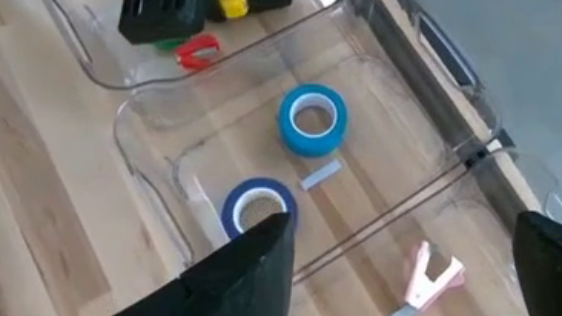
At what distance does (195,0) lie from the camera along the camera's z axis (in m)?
0.346

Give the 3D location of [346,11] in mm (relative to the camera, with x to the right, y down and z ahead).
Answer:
(69, -154, 513)

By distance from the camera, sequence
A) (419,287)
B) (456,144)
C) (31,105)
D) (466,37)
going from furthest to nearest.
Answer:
(466,37), (31,105), (456,144), (419,287)

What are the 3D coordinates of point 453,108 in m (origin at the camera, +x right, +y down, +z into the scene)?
(0.166, -0.048, 0.458)

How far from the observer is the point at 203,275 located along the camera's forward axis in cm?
7.8

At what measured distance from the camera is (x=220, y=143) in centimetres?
47.4

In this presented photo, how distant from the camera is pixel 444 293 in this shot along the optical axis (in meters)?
0.419

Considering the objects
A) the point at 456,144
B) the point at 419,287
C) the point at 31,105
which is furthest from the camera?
the point at 31,105

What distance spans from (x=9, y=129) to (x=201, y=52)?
181 mm

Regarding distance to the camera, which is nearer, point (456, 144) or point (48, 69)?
point (456, 144)

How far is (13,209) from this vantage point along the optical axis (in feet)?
1.516

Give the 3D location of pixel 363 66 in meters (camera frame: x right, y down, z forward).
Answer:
(0.083, -0.092, 0.493)

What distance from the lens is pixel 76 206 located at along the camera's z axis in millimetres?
461

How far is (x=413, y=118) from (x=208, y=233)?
0.219 meters

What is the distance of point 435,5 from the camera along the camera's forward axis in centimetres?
153.2

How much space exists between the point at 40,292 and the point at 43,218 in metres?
0.061

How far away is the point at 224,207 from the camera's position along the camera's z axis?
0.426 meters

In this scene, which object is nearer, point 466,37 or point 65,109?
point 65,109

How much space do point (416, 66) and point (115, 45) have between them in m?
0.294

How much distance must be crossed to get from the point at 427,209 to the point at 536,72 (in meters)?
1.239

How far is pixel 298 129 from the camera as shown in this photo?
44.3 cm

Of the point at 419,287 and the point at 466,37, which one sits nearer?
the point at 419,287

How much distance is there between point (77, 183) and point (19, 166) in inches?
2.08
